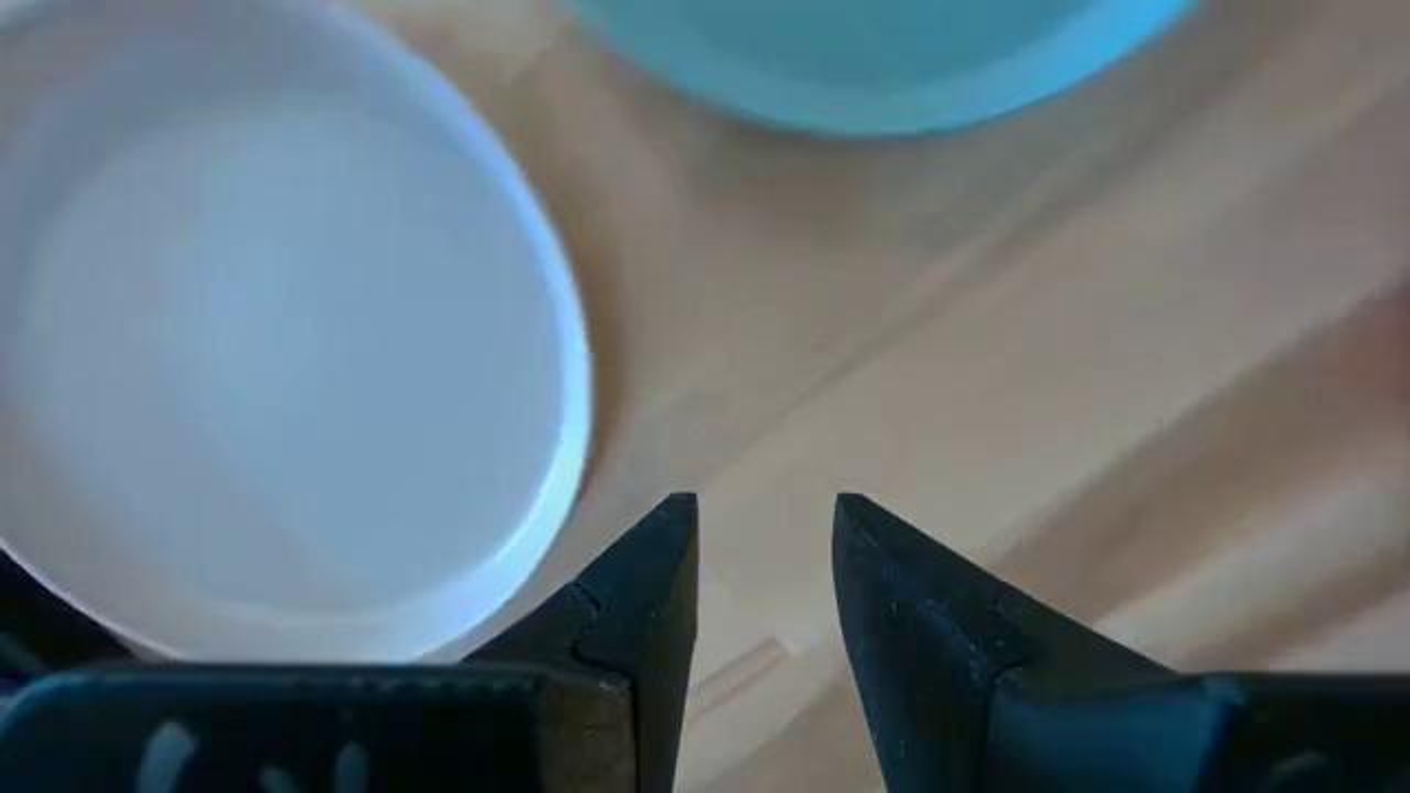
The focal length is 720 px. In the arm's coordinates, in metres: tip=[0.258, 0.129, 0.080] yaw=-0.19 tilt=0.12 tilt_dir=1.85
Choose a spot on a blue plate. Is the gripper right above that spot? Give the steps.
Blue plate: at (882, 45)
Where the gripper would land: (765, 392)
Error right in the picture ≈ 0.027 m
Error up in the picture ≈ 0.088 m
Picture right, in the arm's axes = (cos(yaw), sin(yaw)) = (cos(-0.19), sin(-0.19)) = (0.982, -0.189)
Picture up, in the arm's axes = (-sin(yaw), cos(yaw)) = (0.189, 0.982)
Move = error right × picture right + error up × picture up = 0.027 × (0.982, -0.189) + 0.088 × (0.189, 0.982) = (0.043, 0.081) m
Target = tip + move = (0.258, 0.129) + (0.043, 0.081) = (0.301, 0.210) m
Distance to move = √(0.043² + 0.081²) = 0.092 m
Lined up (within 0.02 m)? 0.092 ≥ 0.02, so no
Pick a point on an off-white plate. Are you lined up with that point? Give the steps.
Off-white plate: at (265, 375)
Where the gripper would land: (765, 392)
Error right in the picture ≈ -0.143 m
Error up in the picture ≈ 0.004 m
Picture right, in the arm's axes = (cos(yaw), sin(yaw)) = (cos(-0.19), sin(-0.19)) = (0.982, -0.189)
Picture up, in the arm's axes = (-sin(yaw), cos(yaw)) = (0.189, 0.982)
Move = error right × picture right + error up × picture up = -0.143 × (0.982, -0.189) + 0.004 × (0.189, 0.982) = (-0.140, 0.031) m
Target = tip + move = (0.258, 0.129) + (-0.140, 0.031) = (0.118, 0.160) m
Distance to move = √((-0.140)² + 0.031²) = 0.143 m
Lined up (within 0.02 m)? 0.143 ≥ 0.02, so no
